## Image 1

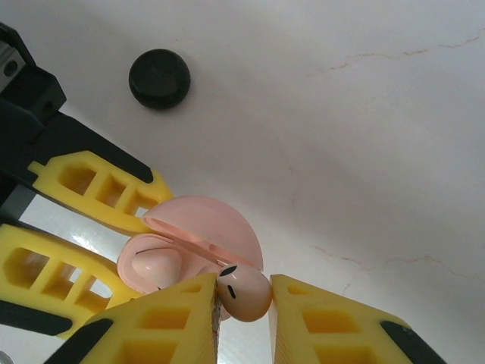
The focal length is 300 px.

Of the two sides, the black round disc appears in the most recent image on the left.
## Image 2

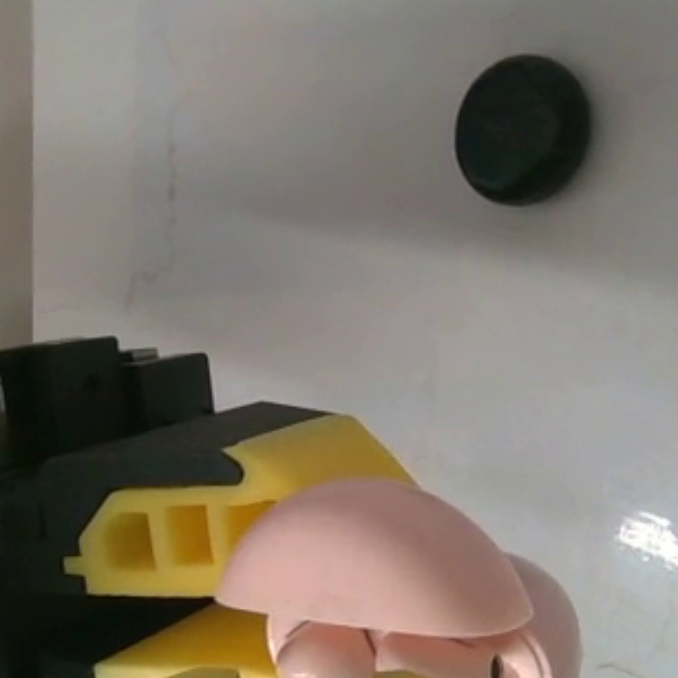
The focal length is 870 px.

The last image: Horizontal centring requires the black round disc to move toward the left.
